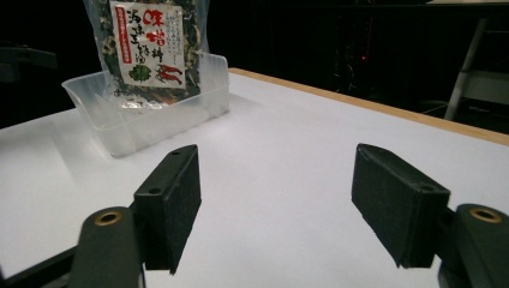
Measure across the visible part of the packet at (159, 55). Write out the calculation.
Actual size ≈ 15.3 cm
Edge pixels: (99, 55), (199, 55)
Size in the image = 199 − 99 = 100 px
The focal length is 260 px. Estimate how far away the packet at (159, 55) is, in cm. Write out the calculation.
Depth = focal length × actual size / size in the image = 260 × 15.3 / 100 = 39.8 cm
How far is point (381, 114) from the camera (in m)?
0.420
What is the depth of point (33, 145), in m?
0.422
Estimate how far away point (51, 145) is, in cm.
41.7
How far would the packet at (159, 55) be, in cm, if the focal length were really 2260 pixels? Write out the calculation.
Depth = focal length × actual size / size in the image = 2260 × 15.3 / 100 = 345.8 cm
